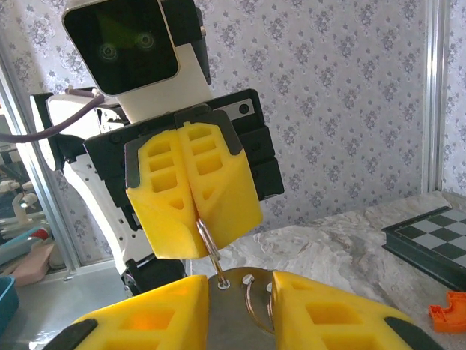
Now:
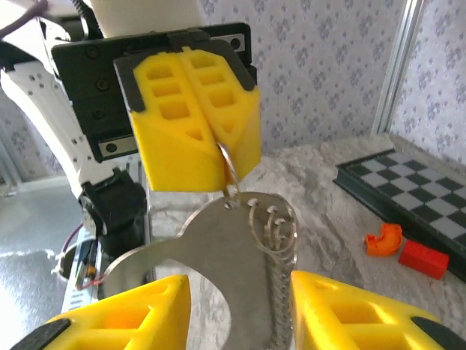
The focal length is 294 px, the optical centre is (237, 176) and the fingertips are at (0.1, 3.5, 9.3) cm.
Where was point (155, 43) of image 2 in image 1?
[167, 122]
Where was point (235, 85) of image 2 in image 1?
[224, 151]
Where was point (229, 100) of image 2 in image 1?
[217, 166]
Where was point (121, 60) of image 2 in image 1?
[131, 142]
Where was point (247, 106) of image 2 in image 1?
[229, 170]
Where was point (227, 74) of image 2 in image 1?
[218, 141]
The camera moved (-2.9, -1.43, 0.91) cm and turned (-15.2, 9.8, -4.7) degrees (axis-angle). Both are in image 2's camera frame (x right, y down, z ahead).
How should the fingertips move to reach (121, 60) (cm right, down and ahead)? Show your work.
In image 1: (131, 142)
Lens distortion: small
With the camera's turn undone = (131, 142) rotated by (15.2, -9.8, 4.7) degrees = (66, 39)
Parallax in x = 66 - 121 = -55 px
Pixels from centre = 66 - 237 = -171 px
Depth = (focal length × move right - pixels from centre × move ahead) / parallax = (294 × (-2.9) - (-171) × 0.91) / (-55) = (-852.6 - (-155.61)) / (-55) = -696.99 / (-55) = 12.7 cm
Right of the camera = (x - centre x) × depth / focal length = (121 - 237) × 12.7 / 294 = -5.0 cm
Down from the camera = (y - centre y) × depth / focal length = (60 - 176) × 12.7 / 294 = -5.0 cm
From the fingertips = (right, down, depth) - fingertips = (-5.0, -5.0, 12.7) - (0.1, 3.5, 9.3) = (-5.1, -8.5, 3.4) cm
Between the fingers? no
